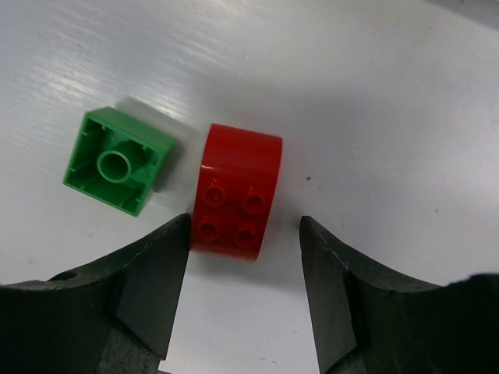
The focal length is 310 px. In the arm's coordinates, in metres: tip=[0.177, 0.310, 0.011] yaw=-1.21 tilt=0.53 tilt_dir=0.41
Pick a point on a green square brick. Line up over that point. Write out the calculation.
Green square brick: at (120, 153)
Spot straight below the gripper: (245, 223)
Gap right in the image ~ -0.044 m
Gap up in the image ~ 0.041 m
Image right, in the arm's axes = (cos(yaw), sin(yaw)) = (cos(-1.21), sin(-1.21)) = (0.353, -0.936)
Image up, in the arm's axes = (-sin(yaw), cos(yaw)) = (0.936, 0.353)
Move = gap right * image right + gap up * image up = -0.044 * (0.353, -0.936) + 0.041 * (0.936, 0.353) = (0.023, 0.056) m
New position = tip + move = (0.177, 0.310) + (0.023, 0.056) = (0.200, 0.366) m
Length of the move = sqrt(0.023**2 + 0.056**2) = 0.061 m
Lined up before moving (within 0.02 m)? 0.061 >= 0.02, so no
